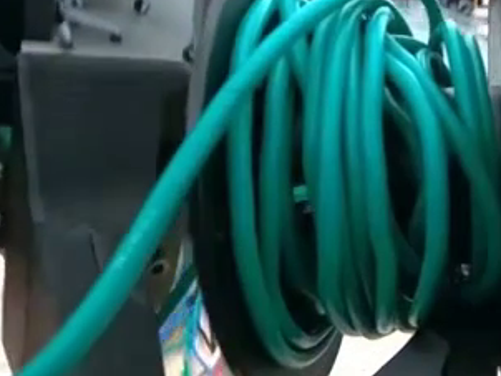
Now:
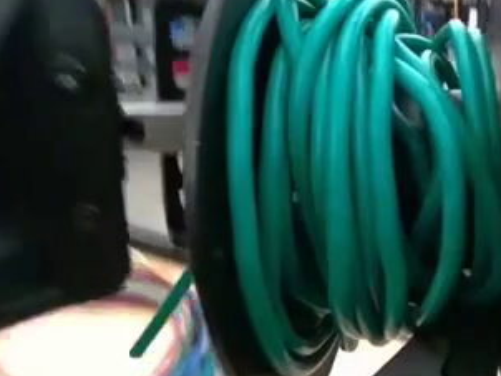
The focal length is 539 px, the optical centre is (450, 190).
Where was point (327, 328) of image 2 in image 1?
on the gripper
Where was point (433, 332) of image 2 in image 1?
on the gripper
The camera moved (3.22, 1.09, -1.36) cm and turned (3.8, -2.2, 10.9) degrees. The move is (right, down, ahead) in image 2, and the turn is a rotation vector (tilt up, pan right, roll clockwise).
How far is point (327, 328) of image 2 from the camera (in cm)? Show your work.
Match in image 1: it moves with the camera, so can't triangulate
Depth by eye: about 10.5 cm
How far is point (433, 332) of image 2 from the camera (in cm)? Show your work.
Match in image 1: it moves with the camera, so can't triangulate
Depth by eye: about 7.2 cm
